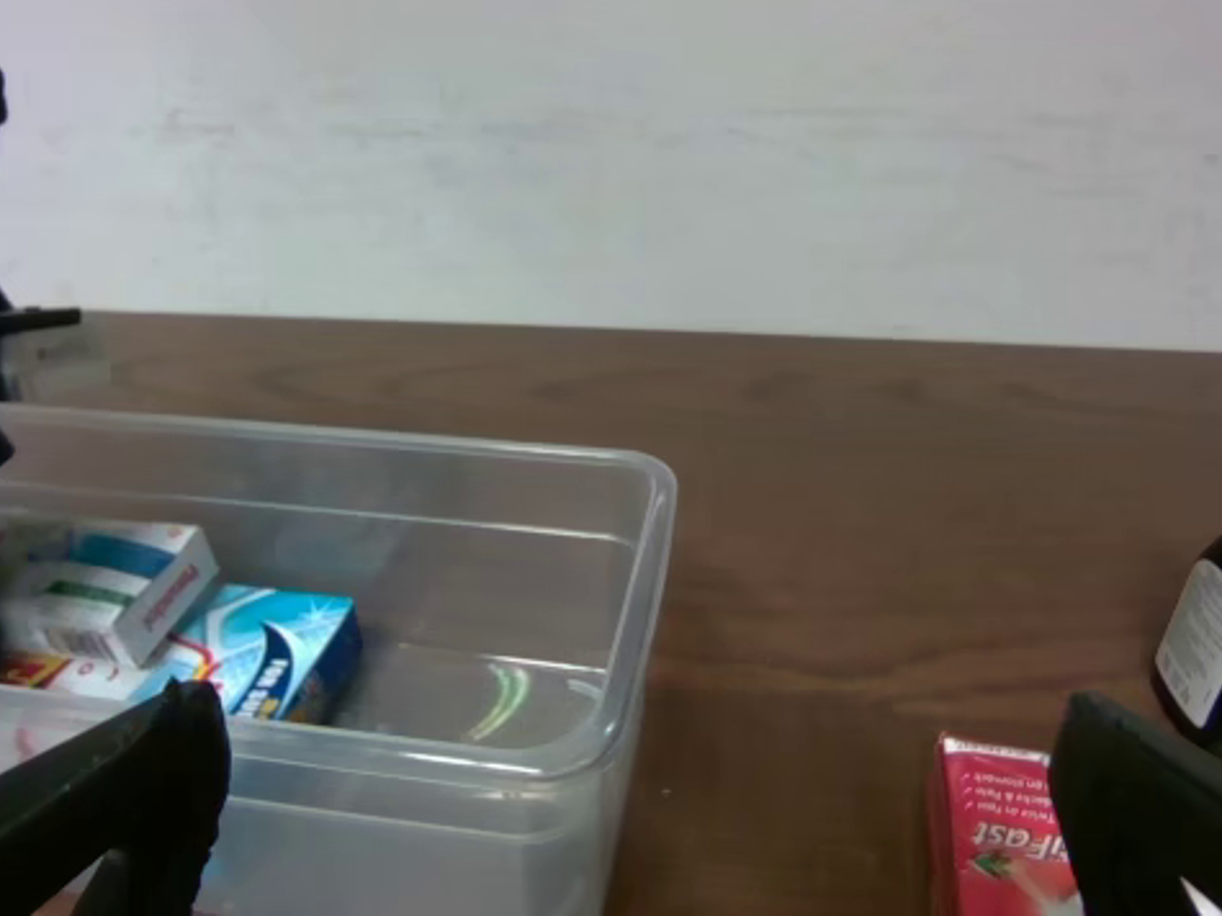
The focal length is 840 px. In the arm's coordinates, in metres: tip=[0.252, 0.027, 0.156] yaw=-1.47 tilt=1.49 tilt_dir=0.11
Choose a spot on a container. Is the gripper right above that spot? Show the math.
Container: at (436, 809)
Spot straight below the gripper: below the picture
Offset right in the picture ≈ -0.051 m
Offset up in the picture ≈ 0.057 m
Picture right, in the arm's axes = (cos(yaw), sin(yaw)) = (cos(-1.47), sin(-1.47)) = (0.101, -0.995)
Picture up, in the arm's axes = (-sin(yaw), cos(yaw)) = (0.995, 0.101)
Move = offset right · picture right + offset up · picture up = -0.051 · (0.101, -0.995) + 0.057 · (0.995, 0.101) = (0.052, 0.057) m
New position = tip + move = (0.252, 0.027) + (0.052, 0.057) = (0.304, 0.084) m
Distance to move = √(0.052² + 0.057²) = 0.077 m
Lined up (within 0.02 m)? 0.077 ≥ 0.02, so no
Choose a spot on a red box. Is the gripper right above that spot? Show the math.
Red box: at (1002, 876)
Spot straight below the gripper: below the picture
Offset right in the picture ≈ 0.089 m
Offset up in the picture ≈ 0.072 m
Picture right, in the arm's axes = (cos(yaw), sin(yaw)) = (cos(-1.47), sin(-1.47)) = (0.101, -0.995)
Picture up, in the arm's axes = (-sin(yaw), cos(yaw)) = (0.995, 0.101)
Move = offset right · picture right + offset up · picture up = 0.089 · (0.101, -0.995) + 0.072 · (0.995, 0.101) = (0.081, -0.081) m
New position = tip + move = (0.252, 0.027) + (0.081, -0.081) = (0.333, -0.054) m
Distance to move = √(0.081² + (-0.081)²) = 0.115 m
Lined up (within 0.02 m)? 0.115 ≥ 0.02, so no
